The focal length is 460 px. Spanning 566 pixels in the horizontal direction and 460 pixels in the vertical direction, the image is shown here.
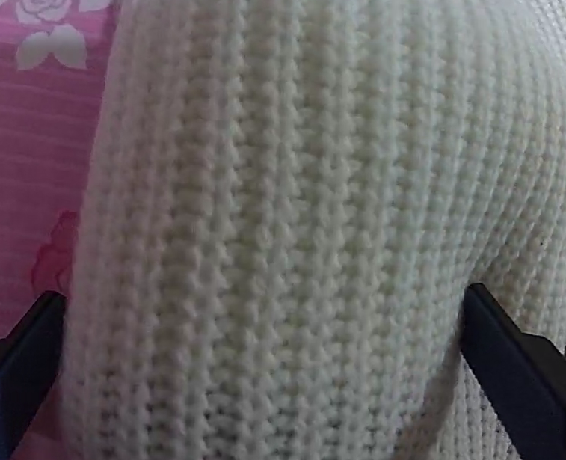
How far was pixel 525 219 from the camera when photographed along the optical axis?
0.105 meters

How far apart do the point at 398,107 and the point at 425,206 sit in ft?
0.068

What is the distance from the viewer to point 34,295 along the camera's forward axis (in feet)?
0.349

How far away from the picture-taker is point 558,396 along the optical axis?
0.225 ft

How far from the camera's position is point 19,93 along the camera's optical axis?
0.106 metres

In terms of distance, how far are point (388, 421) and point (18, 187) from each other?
0.105 m

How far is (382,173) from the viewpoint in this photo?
83mm

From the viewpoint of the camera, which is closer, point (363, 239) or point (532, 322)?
point (363, 239)

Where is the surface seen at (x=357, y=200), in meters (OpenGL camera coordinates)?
(0.013, 0.005, -0.081)

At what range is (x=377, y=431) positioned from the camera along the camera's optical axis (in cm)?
8.9

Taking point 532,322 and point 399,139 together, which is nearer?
point 399,139

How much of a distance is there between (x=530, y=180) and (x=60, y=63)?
128mm

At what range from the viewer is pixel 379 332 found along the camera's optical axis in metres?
0.088

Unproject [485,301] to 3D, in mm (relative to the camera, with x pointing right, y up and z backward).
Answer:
(47, -18, -100)

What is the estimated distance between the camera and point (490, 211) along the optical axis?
0.100 m

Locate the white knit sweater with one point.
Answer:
[336, 134]
